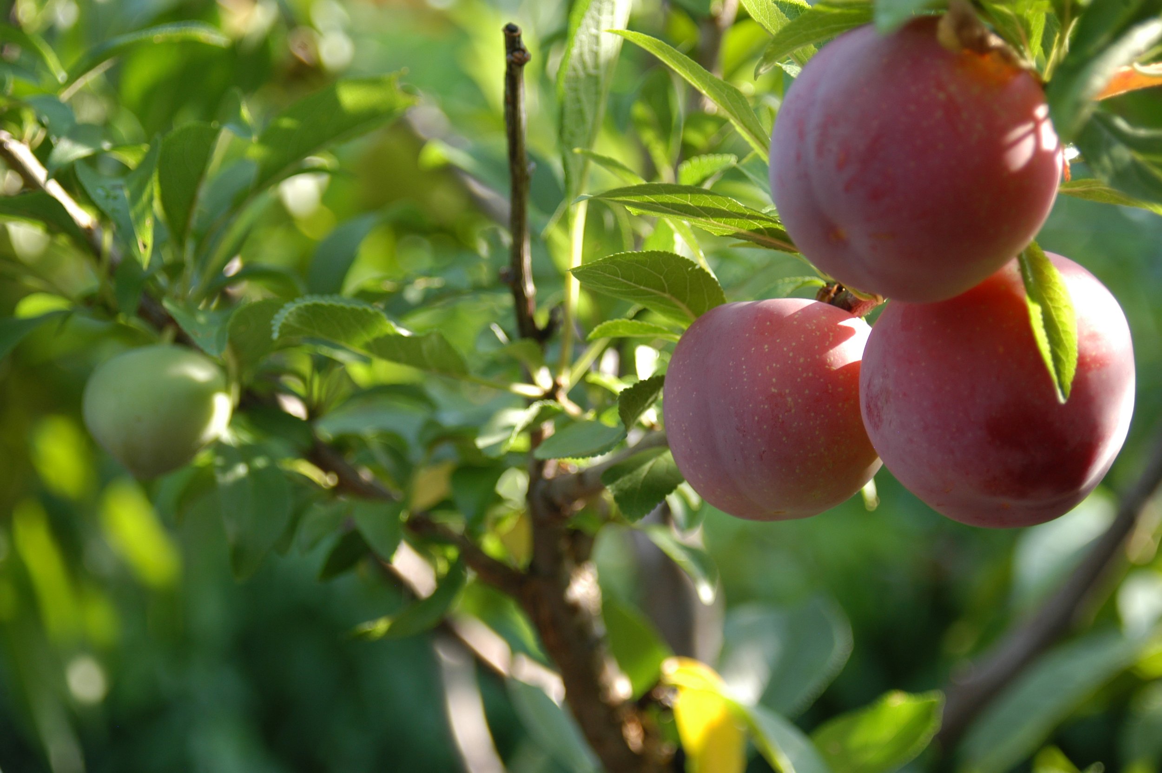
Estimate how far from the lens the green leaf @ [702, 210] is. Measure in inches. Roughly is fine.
The depth is 9 inches.
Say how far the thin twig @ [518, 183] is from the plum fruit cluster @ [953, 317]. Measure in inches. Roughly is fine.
Around 4 inches, point to point.
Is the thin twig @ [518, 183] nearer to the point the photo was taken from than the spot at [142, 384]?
Yes.
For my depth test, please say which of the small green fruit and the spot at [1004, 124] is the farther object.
That's the small green fruit.
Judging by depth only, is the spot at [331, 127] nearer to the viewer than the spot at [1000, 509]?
No.
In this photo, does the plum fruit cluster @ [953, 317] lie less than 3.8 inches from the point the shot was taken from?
No.
